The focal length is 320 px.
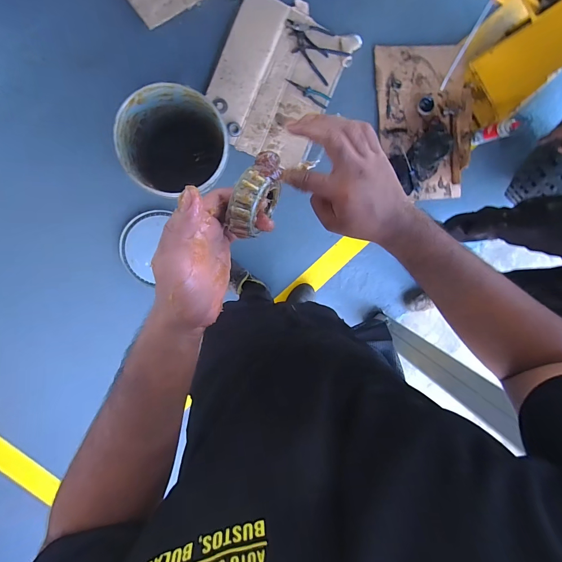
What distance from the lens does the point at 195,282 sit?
0.248 metres

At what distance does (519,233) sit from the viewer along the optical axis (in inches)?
34.04

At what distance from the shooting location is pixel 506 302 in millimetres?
328

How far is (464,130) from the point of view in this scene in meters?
1.393

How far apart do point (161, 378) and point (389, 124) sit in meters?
1.420

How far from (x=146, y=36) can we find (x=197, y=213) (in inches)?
55.51

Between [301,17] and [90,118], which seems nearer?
[301,17]

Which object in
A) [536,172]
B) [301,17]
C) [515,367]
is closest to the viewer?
[515,367]

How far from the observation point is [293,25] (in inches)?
47.81

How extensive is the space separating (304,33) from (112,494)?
1538 mm

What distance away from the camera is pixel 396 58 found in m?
1.288

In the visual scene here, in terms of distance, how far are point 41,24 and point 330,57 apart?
1.086 m

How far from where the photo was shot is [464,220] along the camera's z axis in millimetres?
1068

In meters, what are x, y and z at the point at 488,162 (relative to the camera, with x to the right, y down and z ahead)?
(0.945, -0.545, 1.392)

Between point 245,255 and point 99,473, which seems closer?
point 99,473

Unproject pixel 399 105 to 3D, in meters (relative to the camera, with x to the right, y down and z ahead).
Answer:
(0.515, -0.768, 1.316)

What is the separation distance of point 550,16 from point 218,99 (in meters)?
1.211

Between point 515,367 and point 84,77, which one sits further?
point 84,77

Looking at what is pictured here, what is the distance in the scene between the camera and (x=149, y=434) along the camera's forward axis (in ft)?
0.955

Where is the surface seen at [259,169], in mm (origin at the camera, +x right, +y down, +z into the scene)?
(-19, -102, 280)

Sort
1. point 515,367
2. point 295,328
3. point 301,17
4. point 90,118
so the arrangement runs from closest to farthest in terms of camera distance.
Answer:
point 515,367 → point 295,328 → point 301,17 → point 90,118

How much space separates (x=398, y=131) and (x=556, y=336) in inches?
49.94

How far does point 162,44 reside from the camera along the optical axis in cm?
120.1
